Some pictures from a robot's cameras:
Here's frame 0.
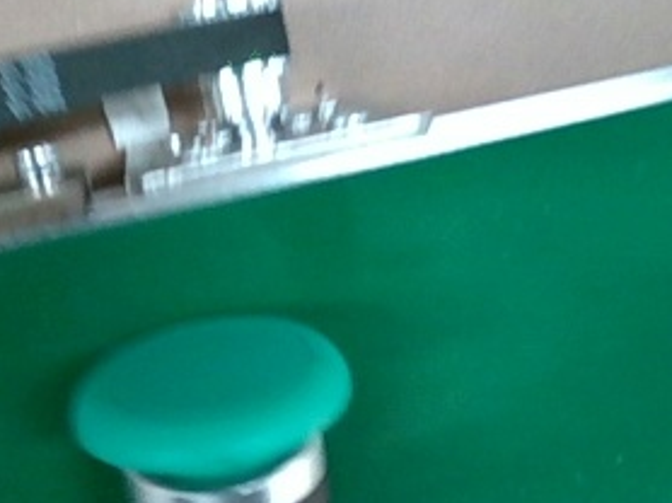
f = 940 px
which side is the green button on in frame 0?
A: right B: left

B

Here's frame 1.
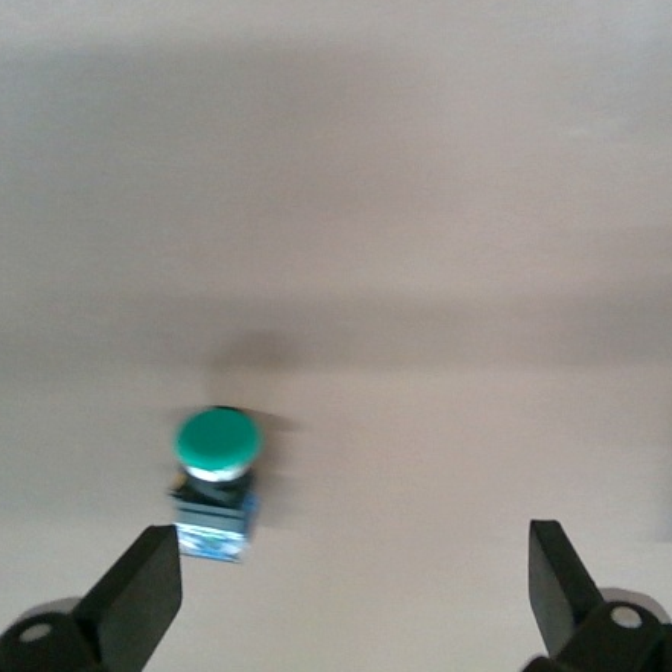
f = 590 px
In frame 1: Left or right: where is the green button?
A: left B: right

A

